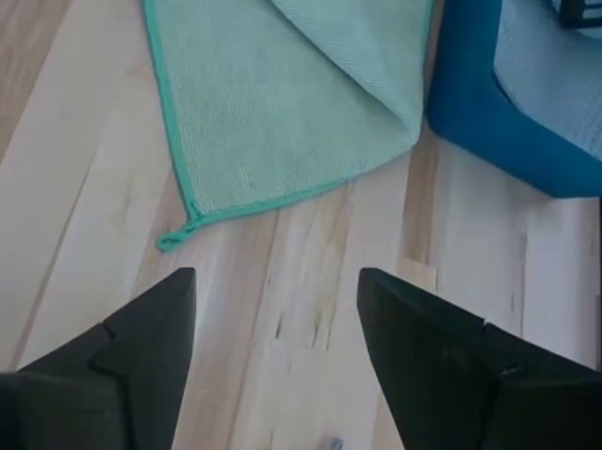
Input: To reach the green towel near (286, 37), how far do I go left or right, up or down, forward or back?
Output: 0.024 m to the right, 0.059 m up, 0.243 m forward
